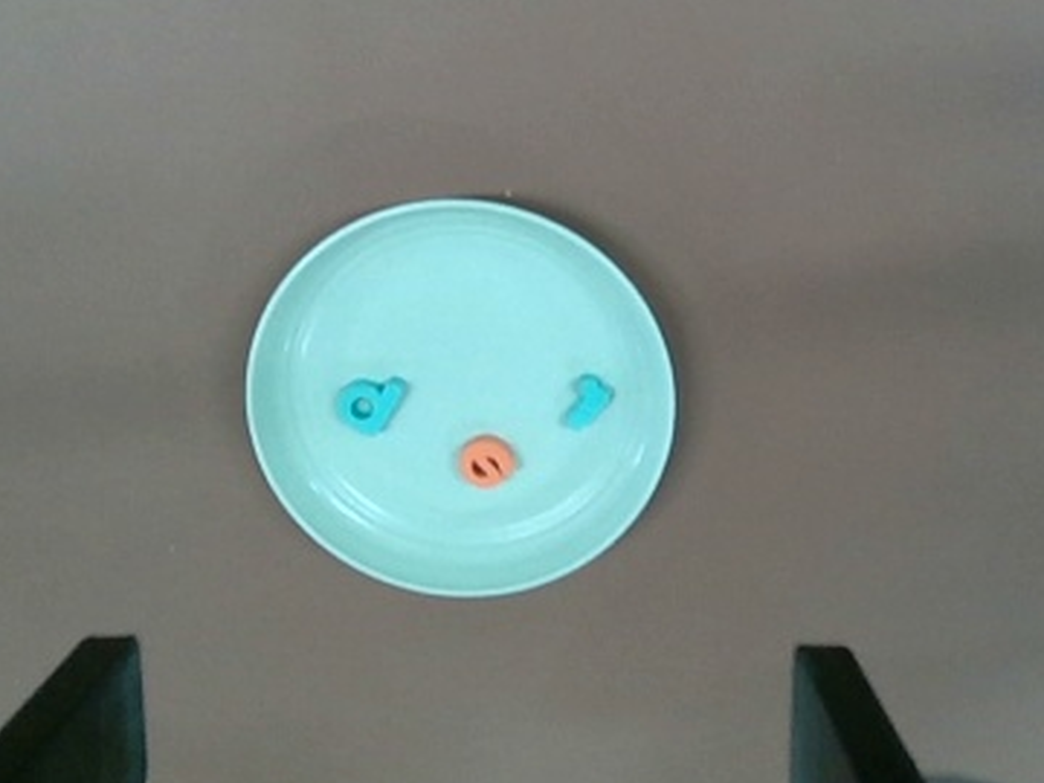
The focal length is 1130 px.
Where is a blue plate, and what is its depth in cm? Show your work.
Position in the image: (459, 372)
Opposite edges: (247, 398), (674, 398)
Size in pixels = 674 − 247 = 427 px
Physical size ≈ 19.5 cm
Distance from the camera = focal length × physical size / size in pixels = 1130 × 19.5 / 427 = 51.6 cm
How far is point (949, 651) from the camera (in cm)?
55.9
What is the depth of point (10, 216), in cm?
52.2
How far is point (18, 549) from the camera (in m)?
0.571
